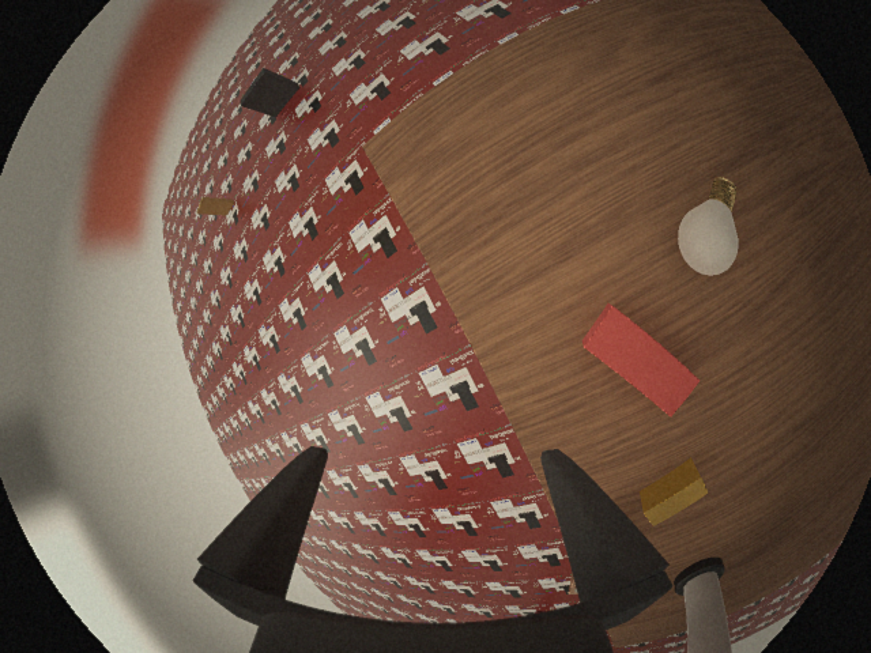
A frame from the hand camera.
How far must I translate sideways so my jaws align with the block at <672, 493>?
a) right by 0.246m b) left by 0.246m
a)

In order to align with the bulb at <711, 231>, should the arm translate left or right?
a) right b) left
a)

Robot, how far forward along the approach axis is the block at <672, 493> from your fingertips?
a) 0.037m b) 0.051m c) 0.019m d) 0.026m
b)

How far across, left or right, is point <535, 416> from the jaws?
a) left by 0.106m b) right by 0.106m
b)

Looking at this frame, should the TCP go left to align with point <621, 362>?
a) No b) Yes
a)

